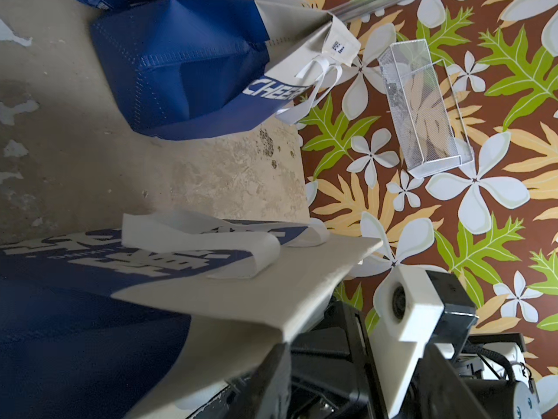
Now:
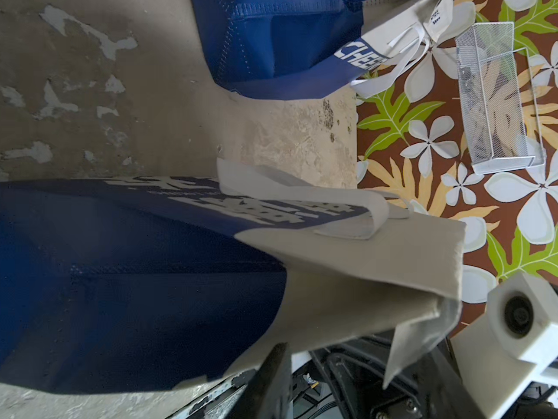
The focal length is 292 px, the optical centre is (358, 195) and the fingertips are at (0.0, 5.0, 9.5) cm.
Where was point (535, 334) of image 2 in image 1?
[406, 317]
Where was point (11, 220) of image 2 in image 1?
out of view
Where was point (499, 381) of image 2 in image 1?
[398, 362]
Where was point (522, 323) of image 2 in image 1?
[402, 309]
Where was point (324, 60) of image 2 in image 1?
[234, 98]
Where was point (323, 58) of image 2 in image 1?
[233, 97]
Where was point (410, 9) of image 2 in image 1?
[304, 46]
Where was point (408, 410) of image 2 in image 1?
[321, 408]
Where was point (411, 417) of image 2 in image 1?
[324, 413]
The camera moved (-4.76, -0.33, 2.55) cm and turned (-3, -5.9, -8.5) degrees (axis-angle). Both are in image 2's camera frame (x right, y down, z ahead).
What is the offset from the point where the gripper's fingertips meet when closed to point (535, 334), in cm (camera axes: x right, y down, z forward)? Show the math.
Same point in image 1: (406, 317)
Lens distortion: small
Corrected for the turn = (406, 317) rotated by (3, 5.9, 8.5) degrees = (418, 309)
Parallax in x = 418 − 535 = -117 px
Pixels from centre = 418 − 358 = 60 px
Depth = (focal length × move right − pixels from centre × move ahead) ÷ parallax = (292 × (-4.76) − 60 × 2.55) ÷ (-117) = (-1389.92 − 153) ÷ (-117) = -1542.92 ÷ (-117) = 13.2 cm
Right of the camera ≈ 8.0 cm
Down from the camera ≈ 5.9 cm
Offset = (right, down, depth) − fingertips = (8.0, 5.9, 13.2) − (0.0, 5.0, 9.5) = (8.0, 0.9, 3.7) cm
Between the fingers? no
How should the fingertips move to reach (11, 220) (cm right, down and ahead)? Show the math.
Same point in image 1: out of view, so can't triangulate
Estimated depth ≈ 14.5 cm
Right of the camera = (x − centre x) × depth ÷ focal length = (11 − 358) × 14.5 ÷ 292 = -17.2 cm
Down from the camera = (y − centre y) × depth ÷ focal length = (220 − 195) × 14.5 ÷ 292 = 1.2 cm
Offset = (right, down, depth) − fingertips = (-17.2, 1.2, 14.5) − (0.0, 5.0, 9.5) = (-17.2, -3.8, 5.0) cm
Between the fingers? no
